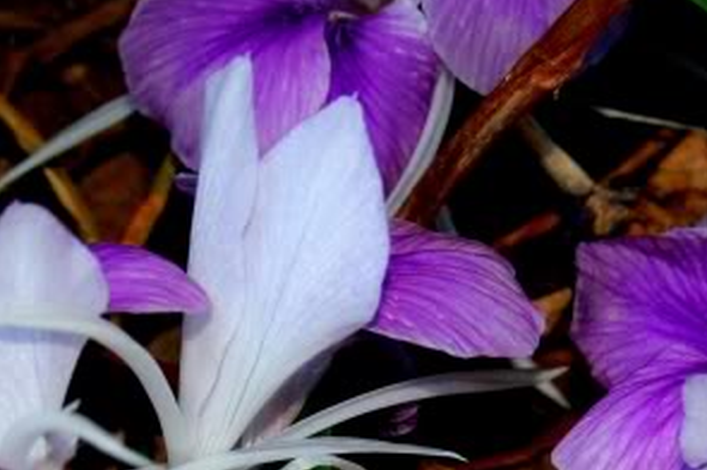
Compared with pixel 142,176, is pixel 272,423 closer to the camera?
yep
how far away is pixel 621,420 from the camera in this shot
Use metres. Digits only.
0.354
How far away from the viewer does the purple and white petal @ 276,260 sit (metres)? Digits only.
0.343
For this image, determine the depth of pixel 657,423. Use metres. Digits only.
0.354
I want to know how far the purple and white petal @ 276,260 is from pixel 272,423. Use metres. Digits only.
0.031
